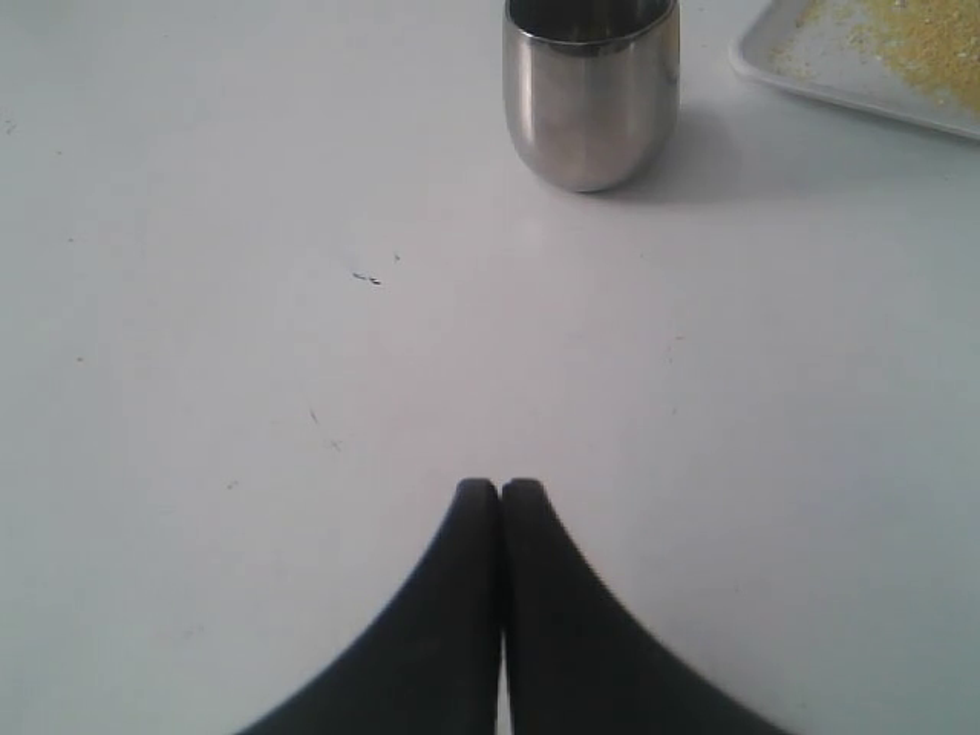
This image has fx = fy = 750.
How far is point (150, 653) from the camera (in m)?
0.220
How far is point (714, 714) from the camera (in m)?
0.061
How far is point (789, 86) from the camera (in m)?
0.368
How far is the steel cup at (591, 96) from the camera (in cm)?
31.9
